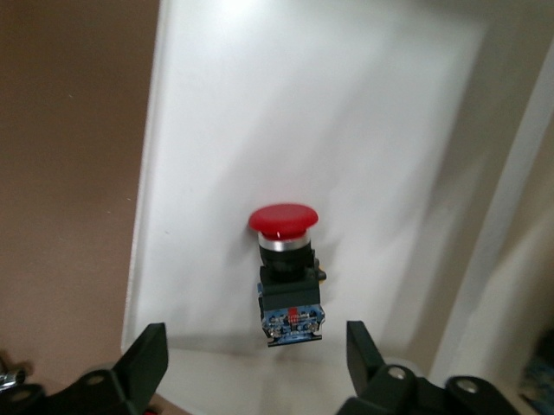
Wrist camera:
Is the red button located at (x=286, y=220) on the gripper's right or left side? Right!
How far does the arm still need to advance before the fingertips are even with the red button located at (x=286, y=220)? About 36 millimeters.
